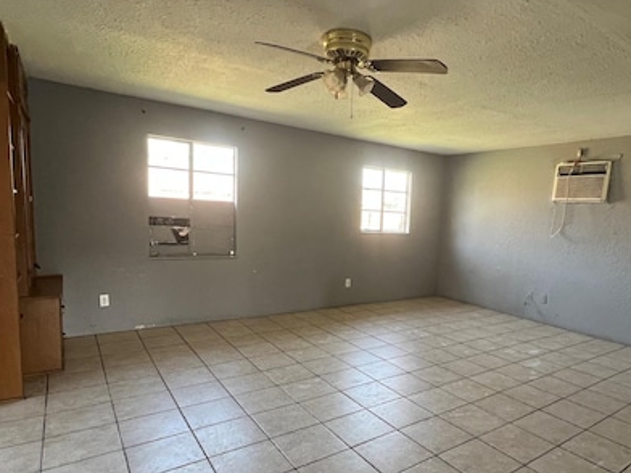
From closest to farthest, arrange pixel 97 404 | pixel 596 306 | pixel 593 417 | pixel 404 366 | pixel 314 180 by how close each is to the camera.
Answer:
pixel 593 417 → pixel 97 404 → pixel 404 366 → pixel 596 306 → pixel 314 180

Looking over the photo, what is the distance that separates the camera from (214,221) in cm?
474

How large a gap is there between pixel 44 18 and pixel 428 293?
5409 millimetres

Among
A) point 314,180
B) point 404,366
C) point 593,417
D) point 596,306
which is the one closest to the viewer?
point 593,417

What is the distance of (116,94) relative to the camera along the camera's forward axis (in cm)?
428

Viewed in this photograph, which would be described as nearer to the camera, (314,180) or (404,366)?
(404,366)

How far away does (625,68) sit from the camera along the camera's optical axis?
2.30 meters

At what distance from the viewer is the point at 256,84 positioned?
3.47 metres

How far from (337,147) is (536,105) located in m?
2.65

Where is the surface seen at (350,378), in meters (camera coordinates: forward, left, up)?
(3.12, -0.29, -1.11)

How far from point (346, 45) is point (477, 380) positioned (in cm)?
253

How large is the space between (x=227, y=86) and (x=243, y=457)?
2782mm

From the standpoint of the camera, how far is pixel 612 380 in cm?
293

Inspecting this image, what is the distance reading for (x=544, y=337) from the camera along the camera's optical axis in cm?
414

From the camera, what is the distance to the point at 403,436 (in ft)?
7.41

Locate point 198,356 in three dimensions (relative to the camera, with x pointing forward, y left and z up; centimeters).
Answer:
(369, 94, -104)

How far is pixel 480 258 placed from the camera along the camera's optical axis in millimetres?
5597

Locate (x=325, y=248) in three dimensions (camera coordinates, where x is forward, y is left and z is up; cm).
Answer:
(542, -19, -18)

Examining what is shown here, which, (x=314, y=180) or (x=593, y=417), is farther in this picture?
(x=314, y=180)

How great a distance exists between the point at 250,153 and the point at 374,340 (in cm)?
247

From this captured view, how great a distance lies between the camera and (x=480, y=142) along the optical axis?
499 centimetres

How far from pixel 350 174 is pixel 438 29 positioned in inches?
131

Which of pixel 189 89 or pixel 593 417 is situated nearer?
pixel 593 417
